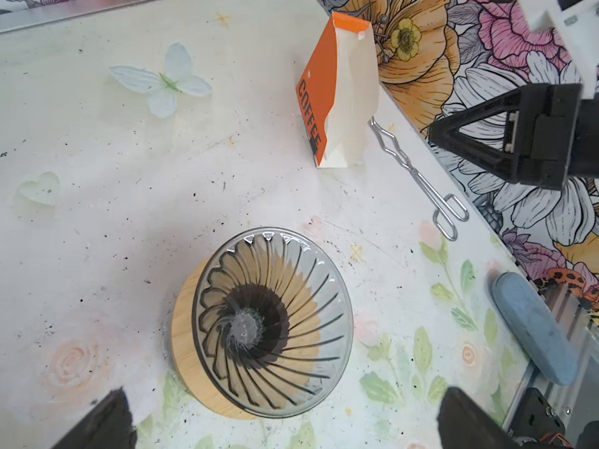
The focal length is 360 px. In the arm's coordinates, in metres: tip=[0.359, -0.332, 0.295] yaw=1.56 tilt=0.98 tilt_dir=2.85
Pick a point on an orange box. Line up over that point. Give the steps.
Orange box: at (337, 88)
Where the gripper would land: (167, 403)
Error right in the image ≈ 0.142 m
Error up in the image ≈ 0.310 m
Image right, in the arm's axes = (cos(yaw), sin(yaw)) = (cos(1.56), sin(1.56)) = (0.011, 1.000)
Image up, in the arm's axes = (-sin(yaw), cos(yaw)) = (-1.000, 0.011)
Move = error right · image right + error up · image up = 0.142 · (0.011, 1.000) + 0.310 · (-1.000, 0.011) = (-0.308, 0.145) m
New position = tip + move = (0.359, -0.332) + (-0.308, 0.145) = (0.051, -0.187) m
Distance to move = √((-0.308)² + 0.145²) = 0.340 m
Lined up before moving (within 0.02 m)? 0.340 ≥ 0.02, so no
